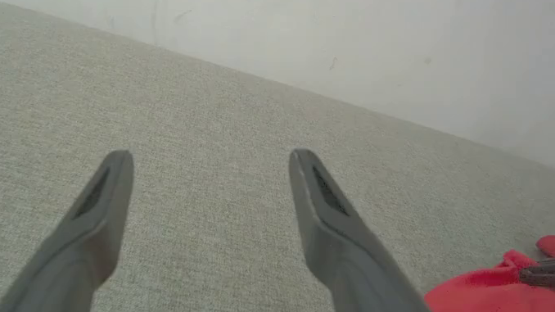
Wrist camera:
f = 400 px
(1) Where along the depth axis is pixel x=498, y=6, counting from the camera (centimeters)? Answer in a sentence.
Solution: Its depth is about 54.8 cm.
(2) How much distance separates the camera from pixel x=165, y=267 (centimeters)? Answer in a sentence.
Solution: I'd say 20.2 cm.
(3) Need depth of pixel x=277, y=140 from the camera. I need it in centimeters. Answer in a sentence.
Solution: Pixel x=277, y=140 sits about 32.6 cm away.
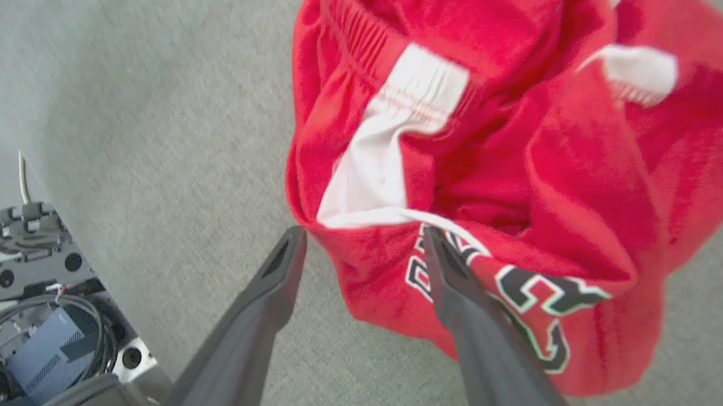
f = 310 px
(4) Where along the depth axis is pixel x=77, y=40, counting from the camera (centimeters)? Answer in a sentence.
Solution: Its depth is about 17.6 cm.
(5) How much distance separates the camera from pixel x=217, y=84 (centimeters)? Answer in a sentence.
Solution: I'd say 16.2 cm.
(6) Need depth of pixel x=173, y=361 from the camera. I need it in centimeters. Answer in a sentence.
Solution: Pixel x=173, y=361 sits about 17.4 cm away.
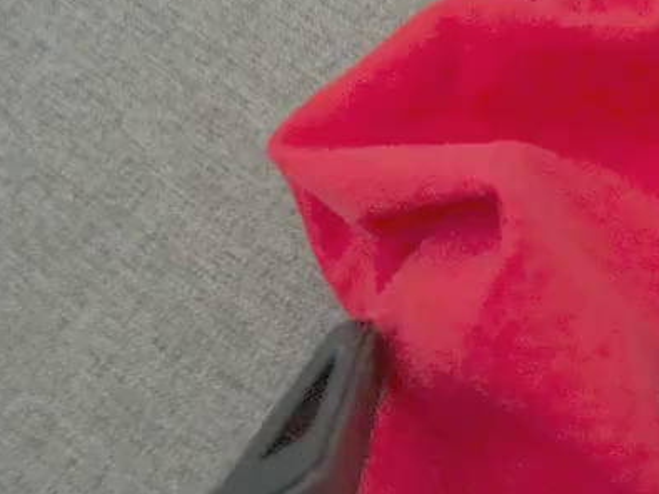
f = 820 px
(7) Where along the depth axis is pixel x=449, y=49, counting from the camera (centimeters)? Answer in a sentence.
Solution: Its depth is about 13.2 cm.
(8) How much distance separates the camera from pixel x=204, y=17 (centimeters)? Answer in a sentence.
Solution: I'd say 16.5 cm.
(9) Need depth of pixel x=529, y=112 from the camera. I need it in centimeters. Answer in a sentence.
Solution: Pixel x=529, y=112 sits about 13.8 cm away.
